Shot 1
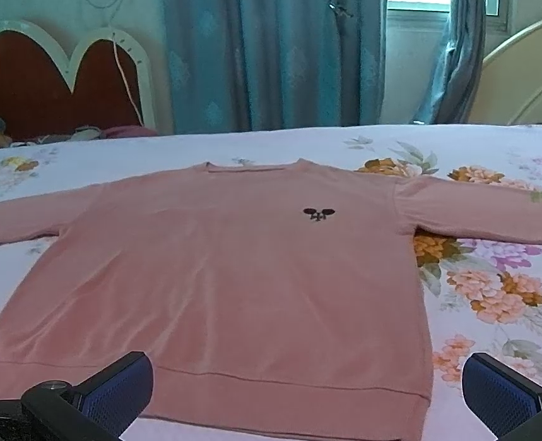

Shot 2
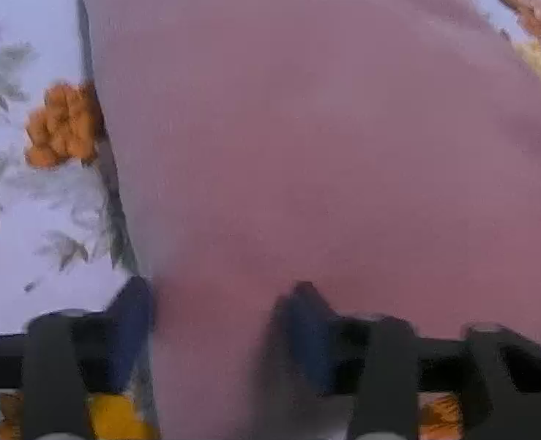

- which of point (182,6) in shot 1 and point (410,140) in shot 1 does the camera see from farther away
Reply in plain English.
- That's point (182,6) in shot 1.
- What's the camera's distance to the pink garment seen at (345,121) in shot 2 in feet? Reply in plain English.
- Approximately 0.7 ft.
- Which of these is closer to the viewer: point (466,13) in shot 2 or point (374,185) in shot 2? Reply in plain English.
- That's point (374,185) in shot 2.
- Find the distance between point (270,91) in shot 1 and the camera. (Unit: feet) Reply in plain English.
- 5.7 ft or so.
